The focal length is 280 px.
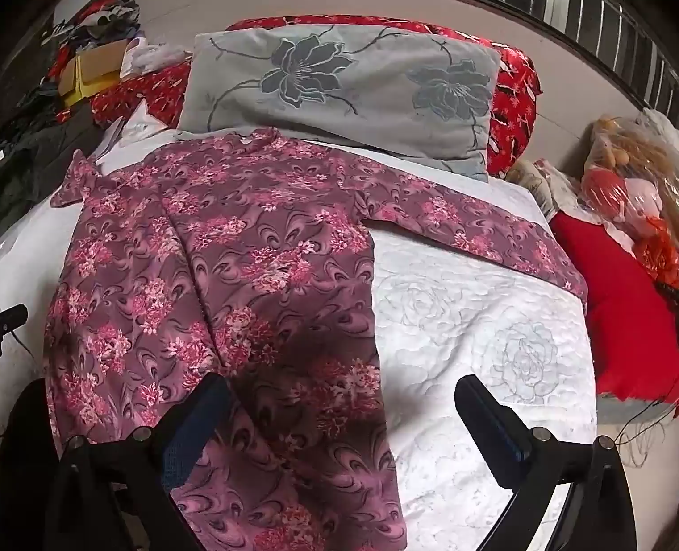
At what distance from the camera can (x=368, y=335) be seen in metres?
0.192

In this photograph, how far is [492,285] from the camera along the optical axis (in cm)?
26.7

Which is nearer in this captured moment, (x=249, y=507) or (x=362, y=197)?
(x=249, y=507)

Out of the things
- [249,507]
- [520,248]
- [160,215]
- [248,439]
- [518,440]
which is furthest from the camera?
[520,248]

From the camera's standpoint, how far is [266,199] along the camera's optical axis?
0.920ft

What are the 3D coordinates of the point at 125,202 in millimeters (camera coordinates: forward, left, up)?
(272, 279, 102)

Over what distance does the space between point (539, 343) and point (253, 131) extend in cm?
52.0

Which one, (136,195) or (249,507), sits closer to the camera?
(249,507)

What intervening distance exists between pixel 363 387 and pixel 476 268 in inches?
7.65

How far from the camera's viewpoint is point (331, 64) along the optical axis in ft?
1.325

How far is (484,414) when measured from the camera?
7.8 cm

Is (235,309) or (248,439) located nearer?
(248,439)

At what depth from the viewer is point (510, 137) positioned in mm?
480

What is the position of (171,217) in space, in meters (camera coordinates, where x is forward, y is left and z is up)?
(0.263, 0.187, 0.068)

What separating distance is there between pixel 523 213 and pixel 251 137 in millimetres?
482

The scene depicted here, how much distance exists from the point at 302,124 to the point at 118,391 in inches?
19.77

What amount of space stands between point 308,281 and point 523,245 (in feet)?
0.955

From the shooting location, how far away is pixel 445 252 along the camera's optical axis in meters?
0.296

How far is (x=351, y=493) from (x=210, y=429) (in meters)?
0.130

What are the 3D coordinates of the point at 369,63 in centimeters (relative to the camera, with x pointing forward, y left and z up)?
(39.2, -5.6, 38.8)

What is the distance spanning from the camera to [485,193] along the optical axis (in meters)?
0.423

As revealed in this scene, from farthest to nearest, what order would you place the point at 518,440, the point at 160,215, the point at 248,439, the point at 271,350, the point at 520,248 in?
the point at 520,248 → the point at 160,215 → the point at 271,350 → the point at 248,439 → the point at 518,440

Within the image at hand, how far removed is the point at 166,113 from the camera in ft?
1.882
